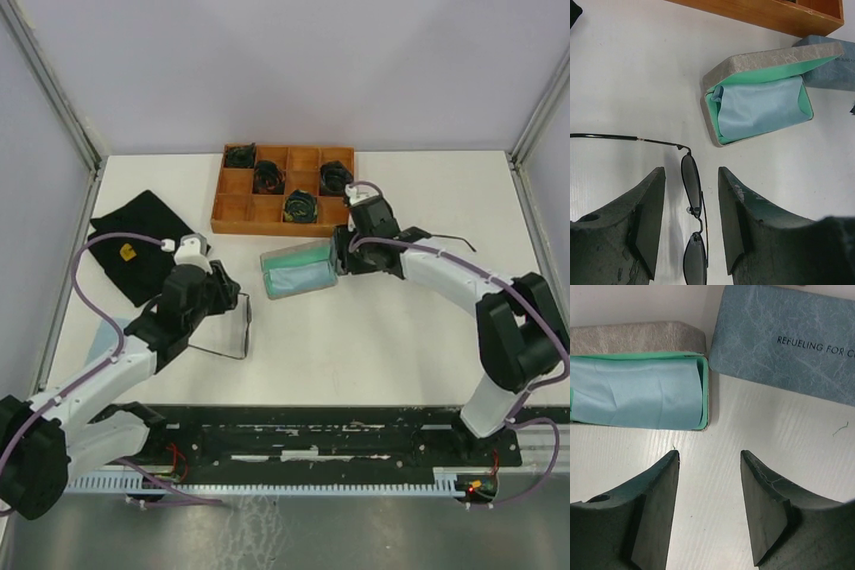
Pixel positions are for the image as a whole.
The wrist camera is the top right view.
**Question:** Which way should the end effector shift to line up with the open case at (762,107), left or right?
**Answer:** My answer: right.

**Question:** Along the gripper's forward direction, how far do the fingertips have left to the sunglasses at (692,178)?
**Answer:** Approx. 3.4 centimetres.

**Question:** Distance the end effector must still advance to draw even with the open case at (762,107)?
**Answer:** 14.5 centimetres ahead.

